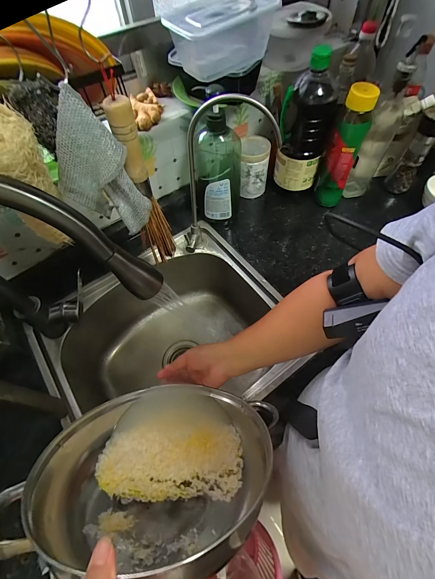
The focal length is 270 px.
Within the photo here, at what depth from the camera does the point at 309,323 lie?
34.8 cm

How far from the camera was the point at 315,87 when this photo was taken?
0.548 metres

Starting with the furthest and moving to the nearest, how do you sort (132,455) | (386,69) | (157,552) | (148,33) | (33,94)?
(386,69)
(148,33)
(132,455)
(157,552)
(33,94)

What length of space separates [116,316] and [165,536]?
1.827ft

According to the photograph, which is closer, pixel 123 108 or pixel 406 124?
pixel 123 108

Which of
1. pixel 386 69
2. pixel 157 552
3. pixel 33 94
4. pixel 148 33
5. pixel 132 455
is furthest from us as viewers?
pixel 386 69

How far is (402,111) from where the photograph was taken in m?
0.577

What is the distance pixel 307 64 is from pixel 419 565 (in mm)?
825

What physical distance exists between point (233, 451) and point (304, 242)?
1.493ft

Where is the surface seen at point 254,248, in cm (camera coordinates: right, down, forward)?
(8.5, -9.5, 62.8)

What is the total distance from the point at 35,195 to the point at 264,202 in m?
0.554

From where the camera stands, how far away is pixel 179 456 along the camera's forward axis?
390 mm

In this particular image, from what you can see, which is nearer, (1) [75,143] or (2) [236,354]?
(1) [75,143]

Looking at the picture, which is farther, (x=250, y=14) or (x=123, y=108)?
(x=250, y=14)

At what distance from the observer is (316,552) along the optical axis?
0.303 metres

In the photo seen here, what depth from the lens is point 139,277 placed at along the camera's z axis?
1.207 feet

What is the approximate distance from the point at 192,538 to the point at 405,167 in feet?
2.656

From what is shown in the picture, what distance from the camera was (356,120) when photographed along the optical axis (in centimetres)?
52.8

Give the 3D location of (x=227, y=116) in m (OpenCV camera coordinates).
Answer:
(0.024, -0.398, 0.629)

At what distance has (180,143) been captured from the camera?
58.3cm

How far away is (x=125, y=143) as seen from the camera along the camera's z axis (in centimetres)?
31.6

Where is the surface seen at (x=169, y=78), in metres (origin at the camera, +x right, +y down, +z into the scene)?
(-0.098, -0.429, 0.556)

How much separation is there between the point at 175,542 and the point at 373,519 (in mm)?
233
